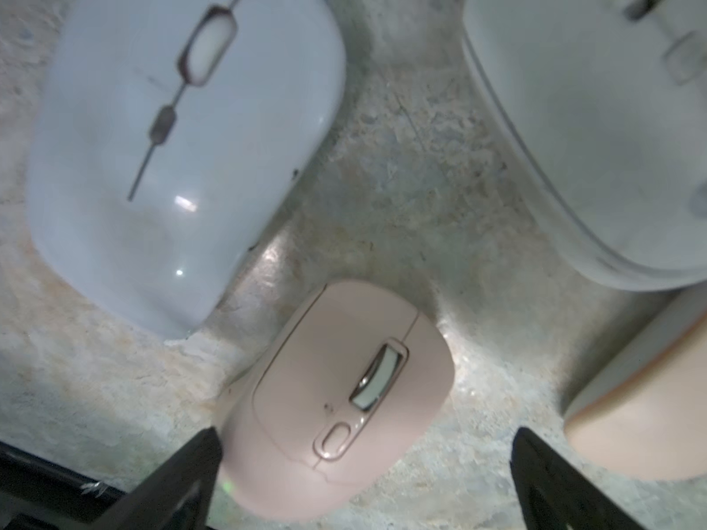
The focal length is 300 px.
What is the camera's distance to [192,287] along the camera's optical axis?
8.5cm

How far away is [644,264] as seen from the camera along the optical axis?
6.8 cm

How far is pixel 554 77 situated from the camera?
6.3 centimetres

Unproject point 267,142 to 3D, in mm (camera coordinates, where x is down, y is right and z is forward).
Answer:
(-27, -20, 71)

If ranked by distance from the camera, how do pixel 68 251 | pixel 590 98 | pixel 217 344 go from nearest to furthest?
pixel 590 98
pixel 68 251
pixel 217 344

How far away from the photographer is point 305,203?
9.8 cm

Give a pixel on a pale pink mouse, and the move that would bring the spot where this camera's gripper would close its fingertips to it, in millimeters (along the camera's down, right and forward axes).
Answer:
(336, 403), offset (-13, -9, -5)

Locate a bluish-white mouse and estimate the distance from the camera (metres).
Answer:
(184,151), 0.070 metres

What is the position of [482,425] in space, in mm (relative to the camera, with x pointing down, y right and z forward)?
(66, 57, 127)

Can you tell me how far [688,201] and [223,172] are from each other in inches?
4.07

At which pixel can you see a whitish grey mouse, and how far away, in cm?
(634, 137), 6.0 cm

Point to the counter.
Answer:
[404,192]

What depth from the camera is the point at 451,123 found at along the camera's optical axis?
8.6 centimetres

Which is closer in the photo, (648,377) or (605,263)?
(605,263)

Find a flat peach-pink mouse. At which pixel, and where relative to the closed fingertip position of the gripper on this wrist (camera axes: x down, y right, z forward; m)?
(680,390), offset (-0.015, 0.100, -0.005)

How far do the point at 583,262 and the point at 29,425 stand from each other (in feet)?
0.787

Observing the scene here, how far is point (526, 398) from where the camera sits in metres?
0.120

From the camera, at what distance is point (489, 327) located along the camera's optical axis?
109mm

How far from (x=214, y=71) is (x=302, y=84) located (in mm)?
19

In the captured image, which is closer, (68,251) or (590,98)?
(590,98)

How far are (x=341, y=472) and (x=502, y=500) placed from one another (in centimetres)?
10.3

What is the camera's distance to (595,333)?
0.107 metres
